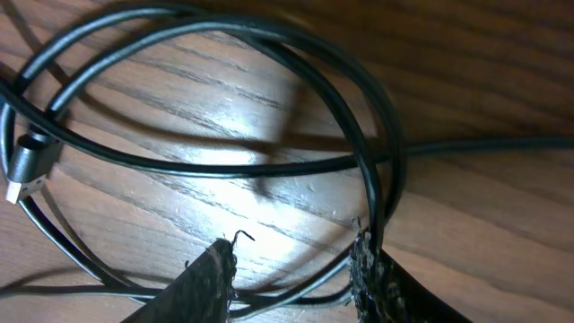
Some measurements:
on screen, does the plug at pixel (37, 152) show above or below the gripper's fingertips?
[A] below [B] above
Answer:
B
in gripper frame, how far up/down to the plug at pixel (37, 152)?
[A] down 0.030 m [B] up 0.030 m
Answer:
B
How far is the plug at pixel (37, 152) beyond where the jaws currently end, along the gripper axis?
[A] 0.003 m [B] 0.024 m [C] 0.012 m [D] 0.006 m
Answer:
B
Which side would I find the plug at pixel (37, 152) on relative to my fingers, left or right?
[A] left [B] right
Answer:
A
